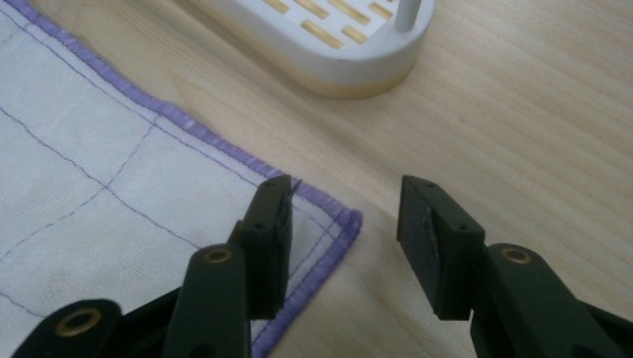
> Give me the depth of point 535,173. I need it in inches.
It's about 5.0 in away.
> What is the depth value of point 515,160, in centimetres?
The depth is 13.0 cm.
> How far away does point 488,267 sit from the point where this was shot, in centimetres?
6.5 cm from the camera.
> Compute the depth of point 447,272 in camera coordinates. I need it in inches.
Looks like 2.8 in.
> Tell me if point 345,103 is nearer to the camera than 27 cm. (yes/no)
yes
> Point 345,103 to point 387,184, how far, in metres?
Roughly 0.040 m.
